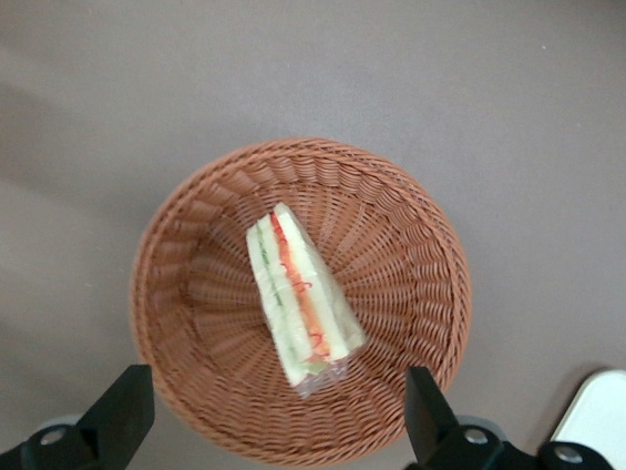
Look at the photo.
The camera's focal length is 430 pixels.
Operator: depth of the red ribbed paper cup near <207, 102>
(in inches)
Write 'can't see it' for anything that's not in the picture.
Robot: can't see it
Operator: Are the camera and the basket near <422, 295> more than 27 inches apart? (yes/no)
Write 'can't see it' for anything that's not in the picture.
Robot: no
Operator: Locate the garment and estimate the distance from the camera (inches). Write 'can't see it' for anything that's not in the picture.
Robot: can't see it
Operator: Does the photo show a sandwich? (yes/no)
Robot: yes
